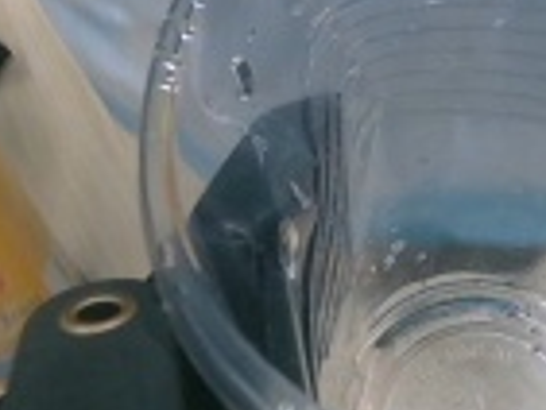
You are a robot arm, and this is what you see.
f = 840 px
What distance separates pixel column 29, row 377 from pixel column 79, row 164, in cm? 44.1 cm.
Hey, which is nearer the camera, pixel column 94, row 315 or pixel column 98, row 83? Pixel column 94, row 315.
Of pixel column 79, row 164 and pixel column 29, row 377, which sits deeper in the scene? Pixel column 79, row 164.
